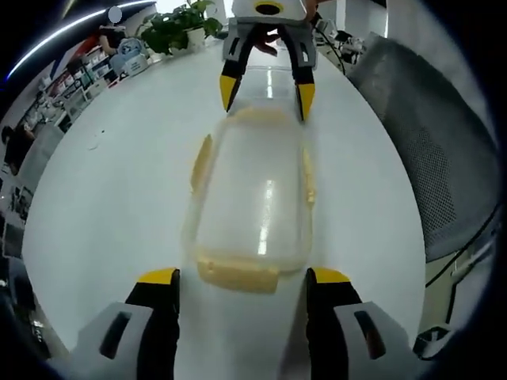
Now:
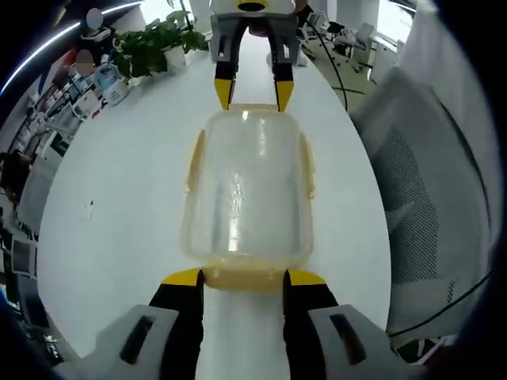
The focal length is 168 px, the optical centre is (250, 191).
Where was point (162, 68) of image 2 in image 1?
[182, 45]
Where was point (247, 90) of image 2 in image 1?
[259, 57]
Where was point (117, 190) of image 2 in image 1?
[132, 116]
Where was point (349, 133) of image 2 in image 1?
[345, 83]
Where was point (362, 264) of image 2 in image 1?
[375, 157]
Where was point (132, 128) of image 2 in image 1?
[153, 82]
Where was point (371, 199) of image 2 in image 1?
[370, 118]
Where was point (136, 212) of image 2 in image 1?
[149, 122]
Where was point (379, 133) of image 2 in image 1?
[371, 84]
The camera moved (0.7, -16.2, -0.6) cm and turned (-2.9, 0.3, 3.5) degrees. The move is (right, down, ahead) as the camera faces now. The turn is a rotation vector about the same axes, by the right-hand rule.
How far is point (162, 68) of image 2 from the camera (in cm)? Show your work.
In image 1: (182, 45)
Lens distortion: too large to triangulate
Depth ≈ 43.9 cm
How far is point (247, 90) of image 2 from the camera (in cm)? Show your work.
In image 1: (259, 57)
Lens distortion: too large to triangulate
Depth ≈ 35.9 cm
